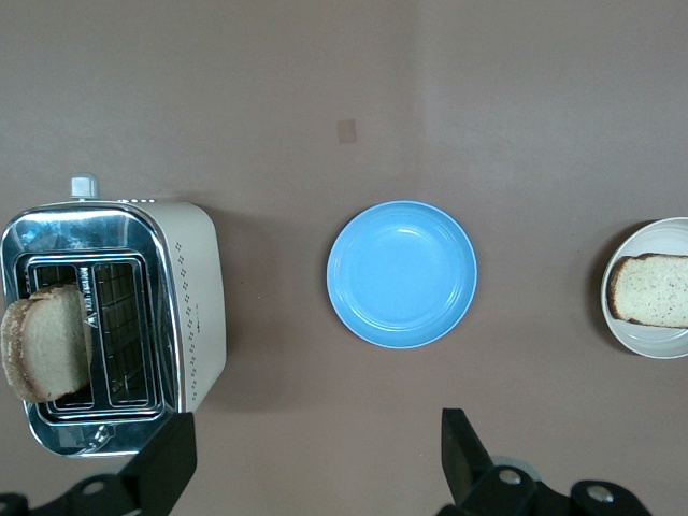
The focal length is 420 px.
Prompt: Which half of the picture would contain the toaster, left or right, after a flip that keeps the top and bottom edges where they are? Return JSON.
Response: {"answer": "right"}

Prompt: The toaster sits toward which compass direction, east or west, if this photo was taken with the camera level and looking north? Return JSON.
Response: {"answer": "west"}

